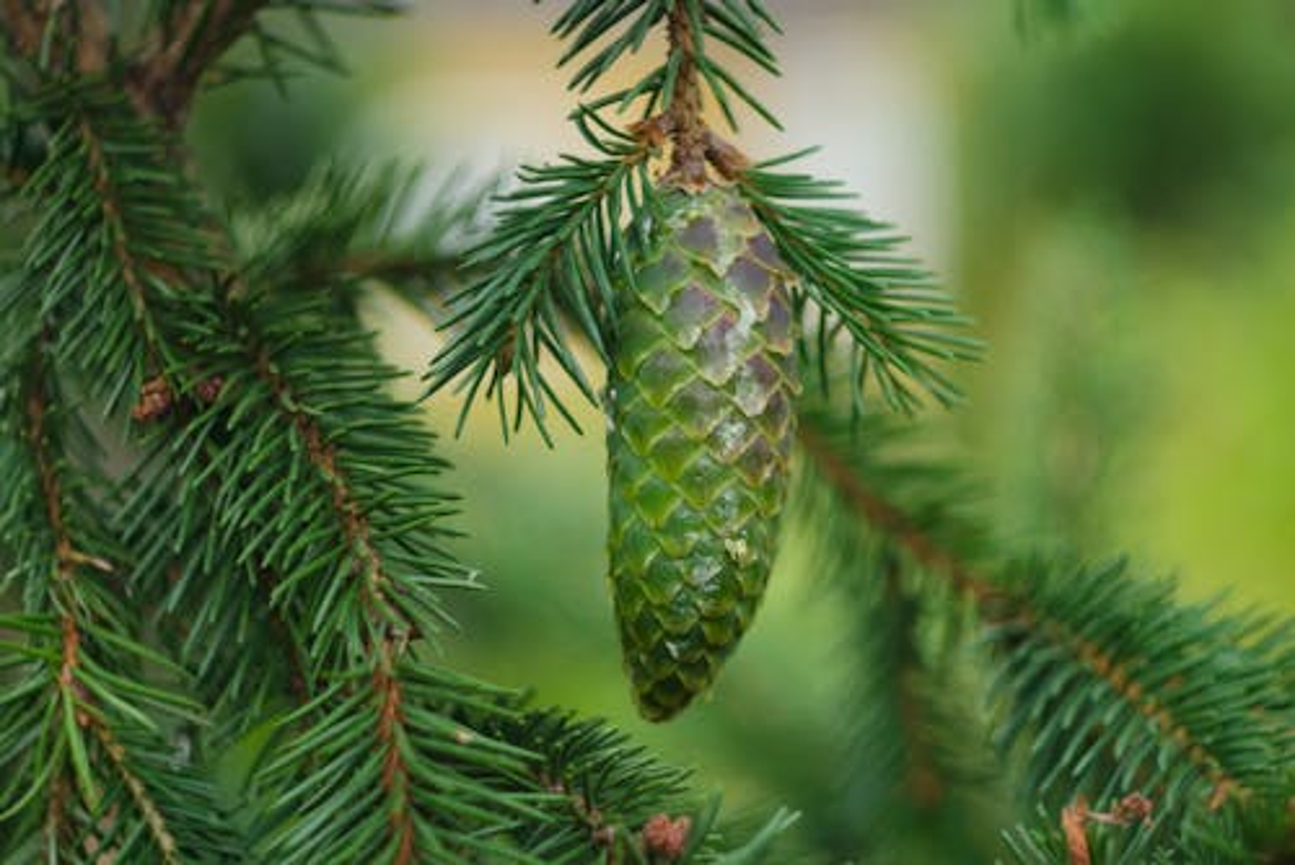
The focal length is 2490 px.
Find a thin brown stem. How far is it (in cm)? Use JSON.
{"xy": [1008, 607], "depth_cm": 59.6}
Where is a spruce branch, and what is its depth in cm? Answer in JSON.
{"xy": [545, 280], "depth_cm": 46.5}
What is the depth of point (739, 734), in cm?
76.5
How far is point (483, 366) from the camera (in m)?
0.457
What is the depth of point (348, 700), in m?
0.439
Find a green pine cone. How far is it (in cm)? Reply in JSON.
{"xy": [695, 441], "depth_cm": 46.4}
